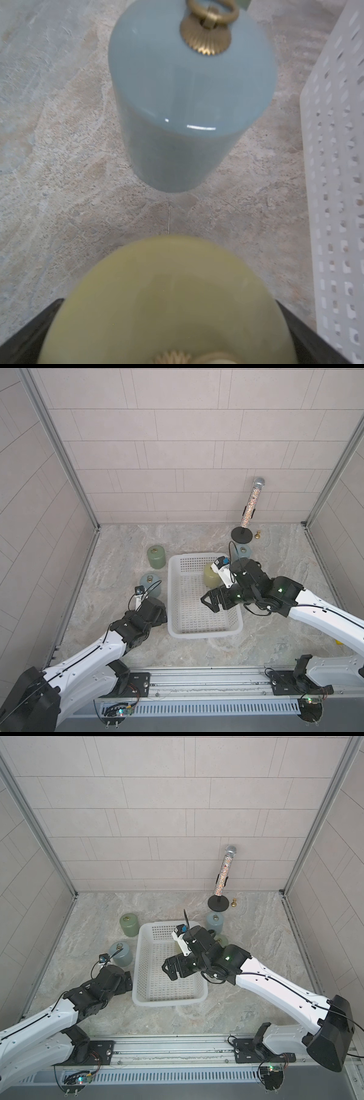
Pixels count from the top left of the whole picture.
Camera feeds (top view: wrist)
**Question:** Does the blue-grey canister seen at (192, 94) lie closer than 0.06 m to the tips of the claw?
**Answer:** no

